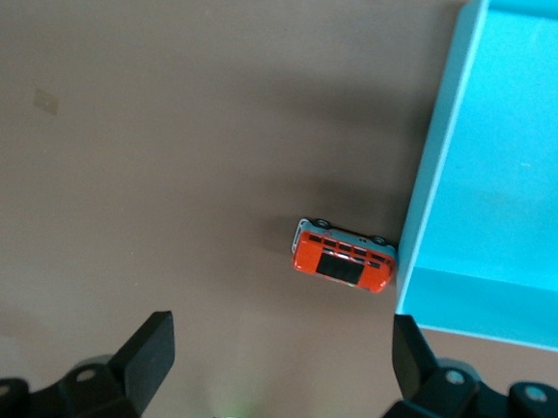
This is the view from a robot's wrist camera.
Q: Right or left: which way to slide the gripper toward the box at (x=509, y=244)?
A: right
Q: How far is the box in front of your fingers, counting only the gripper's forward direction?
A: 10.8 in
